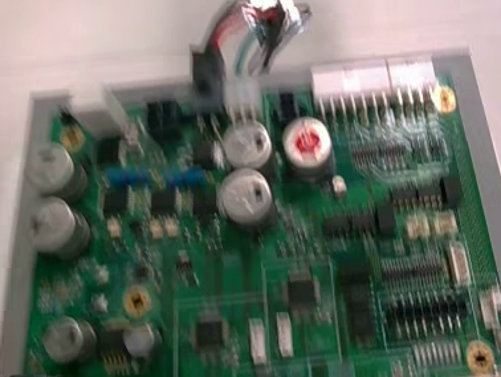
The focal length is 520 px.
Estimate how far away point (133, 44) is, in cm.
40.9
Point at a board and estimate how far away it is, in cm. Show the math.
Location: (383, 301)
Opposite edges: (31, 304), (493, 261)
Size in pixels = √((493 - 31)² + (304 - 261)²) = 464 px
Physical size ≈ 17.4 cm
Distance from the camera = focal length × physical size / size in pixels = 520 × 17.4 / 464 = 19.5 cm
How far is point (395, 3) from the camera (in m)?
0.413
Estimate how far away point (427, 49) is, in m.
0.392
